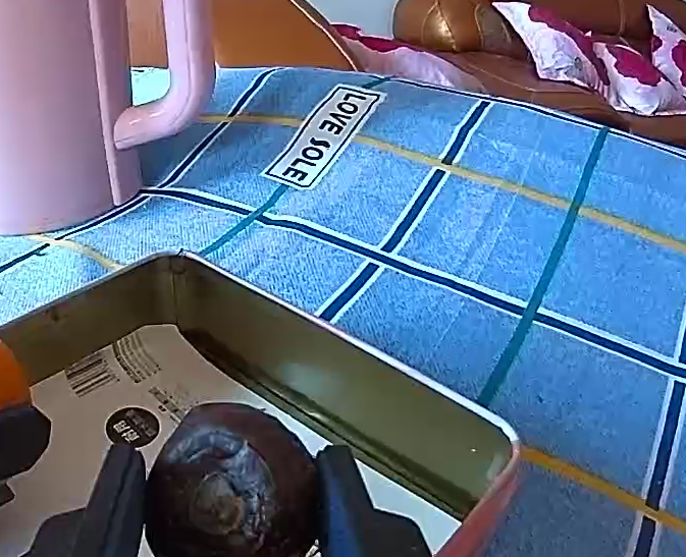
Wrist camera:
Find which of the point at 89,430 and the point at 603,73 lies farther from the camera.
The point at 603,73

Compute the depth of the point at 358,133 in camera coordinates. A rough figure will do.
~38 cm

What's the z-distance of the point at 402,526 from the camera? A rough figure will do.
~9 cm

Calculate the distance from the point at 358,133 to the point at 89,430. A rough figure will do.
~24 cm

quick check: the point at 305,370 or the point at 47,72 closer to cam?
The point at 305,370

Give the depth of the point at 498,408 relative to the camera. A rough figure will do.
~23 cm

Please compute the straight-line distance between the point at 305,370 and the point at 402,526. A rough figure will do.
~12 cm

